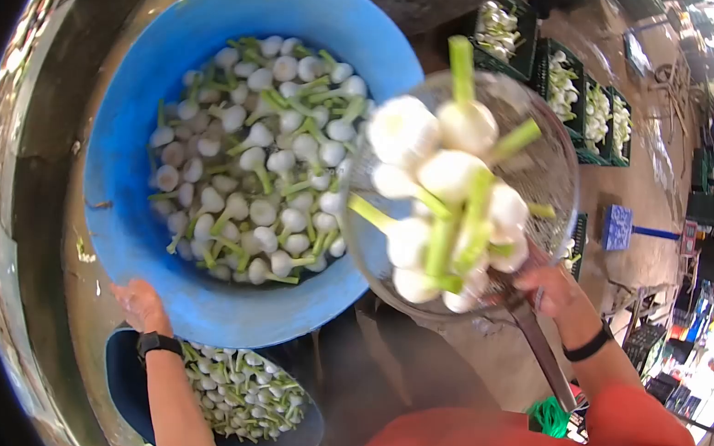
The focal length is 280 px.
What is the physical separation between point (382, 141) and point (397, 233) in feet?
0.267

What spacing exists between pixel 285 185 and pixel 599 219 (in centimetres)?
198.5

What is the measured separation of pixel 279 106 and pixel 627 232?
2401mm

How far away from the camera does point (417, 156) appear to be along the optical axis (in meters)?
0.208

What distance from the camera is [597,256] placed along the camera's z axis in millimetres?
1423

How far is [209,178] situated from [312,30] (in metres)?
0.372

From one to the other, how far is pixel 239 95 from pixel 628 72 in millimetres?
3118

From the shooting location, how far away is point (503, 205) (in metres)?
0.212

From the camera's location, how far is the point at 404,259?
24.7 centimetres

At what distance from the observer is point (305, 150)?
0.562 meters

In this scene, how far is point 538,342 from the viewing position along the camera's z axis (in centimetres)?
29.5

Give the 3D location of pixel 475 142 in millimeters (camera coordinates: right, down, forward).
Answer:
(102, -70, 224)

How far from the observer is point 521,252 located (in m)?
0.275

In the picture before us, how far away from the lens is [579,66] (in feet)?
3.173

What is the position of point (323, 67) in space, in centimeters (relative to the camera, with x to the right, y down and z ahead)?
(-8.4, -33.7, 54.9)

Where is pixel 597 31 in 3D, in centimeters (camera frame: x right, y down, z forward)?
(190.7, -160.0, 124.9)

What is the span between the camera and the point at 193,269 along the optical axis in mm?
560
